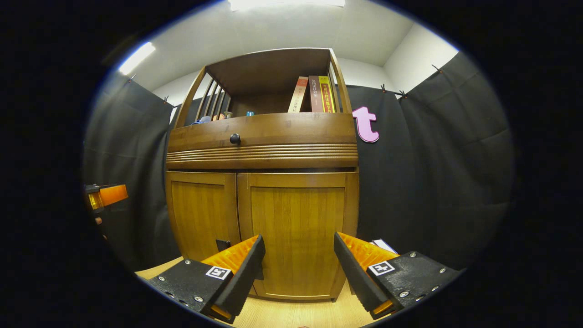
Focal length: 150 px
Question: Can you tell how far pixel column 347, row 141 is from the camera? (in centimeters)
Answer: 30.2 centimeters

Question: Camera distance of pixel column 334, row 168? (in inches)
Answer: 11.9 inches

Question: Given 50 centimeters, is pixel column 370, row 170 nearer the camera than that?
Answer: no

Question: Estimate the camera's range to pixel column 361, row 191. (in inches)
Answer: 30.6 inches

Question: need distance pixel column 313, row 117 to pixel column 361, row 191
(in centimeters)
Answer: 64.7 centimeters

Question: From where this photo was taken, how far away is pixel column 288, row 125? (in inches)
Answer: 12.5 inches

